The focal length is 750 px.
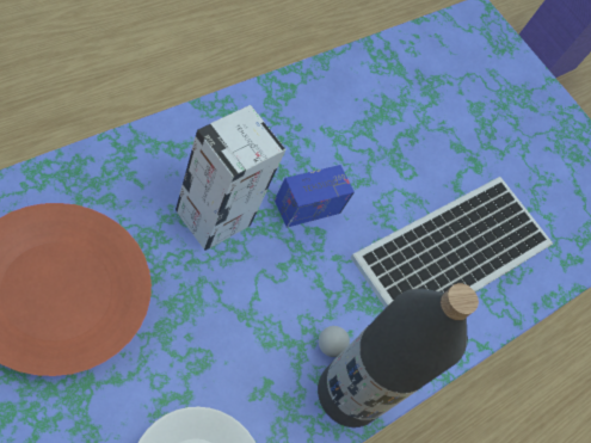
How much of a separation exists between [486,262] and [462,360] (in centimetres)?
15.5

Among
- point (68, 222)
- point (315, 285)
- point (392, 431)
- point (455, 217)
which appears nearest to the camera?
point (68, 222)

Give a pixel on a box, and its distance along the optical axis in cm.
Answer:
[313,195], 100.1 cm

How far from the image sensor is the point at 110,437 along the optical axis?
842 millimetres

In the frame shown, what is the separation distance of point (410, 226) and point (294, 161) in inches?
7.54

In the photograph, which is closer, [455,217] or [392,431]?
[455,217]

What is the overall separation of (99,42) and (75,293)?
4.838ft

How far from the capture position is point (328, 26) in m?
2.496

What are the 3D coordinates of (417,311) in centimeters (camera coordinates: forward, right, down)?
(71.9, 11.7, 8.6)

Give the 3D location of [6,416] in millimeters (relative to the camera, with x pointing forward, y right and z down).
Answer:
(823, -321, 216)

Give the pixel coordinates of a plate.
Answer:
(53, 289)

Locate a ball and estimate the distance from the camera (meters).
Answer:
[333, 340], 0.934 meters

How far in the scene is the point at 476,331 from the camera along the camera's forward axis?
104.2 cm

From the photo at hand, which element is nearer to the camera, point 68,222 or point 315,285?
point 68,222

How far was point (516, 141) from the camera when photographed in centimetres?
123.6

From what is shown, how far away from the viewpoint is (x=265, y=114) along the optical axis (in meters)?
1.123

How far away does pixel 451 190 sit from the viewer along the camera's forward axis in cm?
115.0

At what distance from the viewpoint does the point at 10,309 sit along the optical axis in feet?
2.876

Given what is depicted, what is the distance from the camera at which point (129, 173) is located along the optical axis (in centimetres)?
101.2

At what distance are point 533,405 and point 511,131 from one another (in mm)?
1052
